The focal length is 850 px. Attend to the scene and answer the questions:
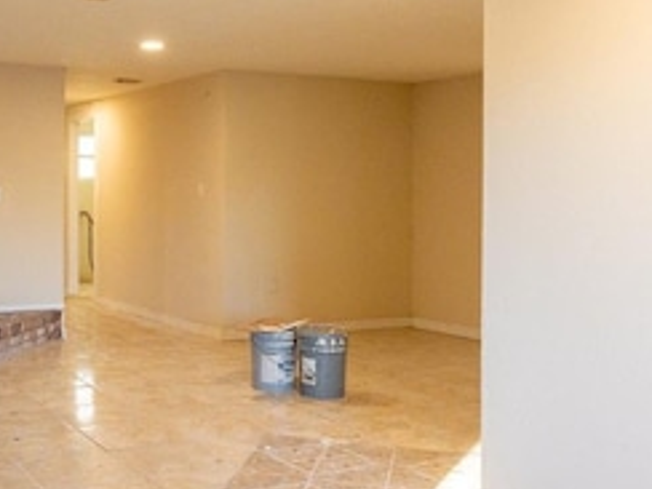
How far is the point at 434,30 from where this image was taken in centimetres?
549

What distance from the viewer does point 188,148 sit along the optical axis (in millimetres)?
7416

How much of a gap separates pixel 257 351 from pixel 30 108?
9.27 ft

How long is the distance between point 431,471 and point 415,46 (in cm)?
312

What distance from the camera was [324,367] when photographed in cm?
528

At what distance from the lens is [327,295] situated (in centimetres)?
772

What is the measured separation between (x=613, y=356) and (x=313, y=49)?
3632mm

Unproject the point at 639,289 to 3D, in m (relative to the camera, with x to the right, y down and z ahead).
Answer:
(0.96, 0.13, 3.01)

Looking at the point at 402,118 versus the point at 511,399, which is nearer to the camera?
the point at 511,399

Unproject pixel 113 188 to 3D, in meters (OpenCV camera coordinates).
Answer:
(-2.20, -0.58, 8.54)

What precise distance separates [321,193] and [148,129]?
1808mm

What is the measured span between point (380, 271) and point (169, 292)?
1933 mm

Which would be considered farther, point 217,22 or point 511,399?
point 217,22

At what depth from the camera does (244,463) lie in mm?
4011

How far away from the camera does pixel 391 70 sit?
7.24m

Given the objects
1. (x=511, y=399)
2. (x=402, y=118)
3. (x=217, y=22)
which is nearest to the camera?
(x=511, y=399)

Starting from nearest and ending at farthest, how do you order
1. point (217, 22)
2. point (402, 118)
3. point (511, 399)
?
point (511, 399), point (217, 22), point (402, 118)

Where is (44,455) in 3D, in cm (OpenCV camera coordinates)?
(-133, 99, 390)

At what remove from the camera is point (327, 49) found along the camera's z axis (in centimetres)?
611

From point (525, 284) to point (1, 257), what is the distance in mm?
4572

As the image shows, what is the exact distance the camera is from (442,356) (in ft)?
22.6

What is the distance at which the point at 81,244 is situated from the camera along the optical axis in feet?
35.5

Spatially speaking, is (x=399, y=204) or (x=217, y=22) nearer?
(x=217, y=22)
